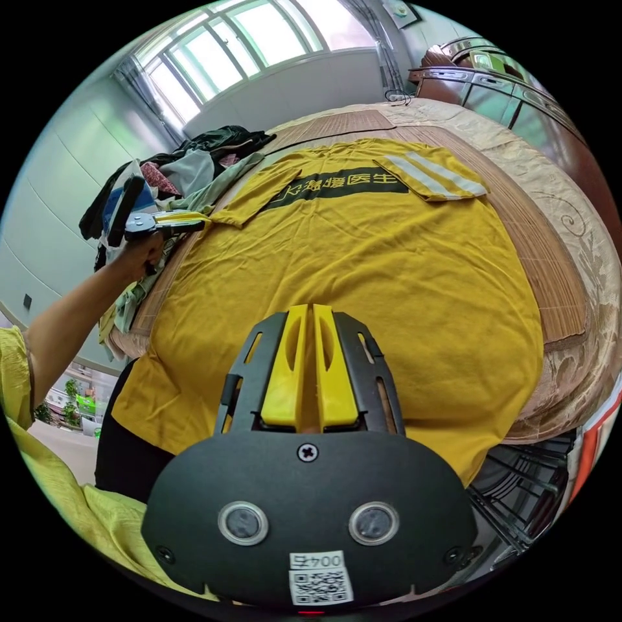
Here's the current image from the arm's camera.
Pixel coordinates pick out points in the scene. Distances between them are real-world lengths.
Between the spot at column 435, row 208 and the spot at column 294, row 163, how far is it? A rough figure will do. ~41 cm
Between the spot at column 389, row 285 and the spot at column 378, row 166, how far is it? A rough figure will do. ~31 cm
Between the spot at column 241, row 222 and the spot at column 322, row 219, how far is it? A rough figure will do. ~18 cm
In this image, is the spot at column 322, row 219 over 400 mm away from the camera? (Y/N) N
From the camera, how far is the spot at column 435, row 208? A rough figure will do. I'd estimate 19 cm.
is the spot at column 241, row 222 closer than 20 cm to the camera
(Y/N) N
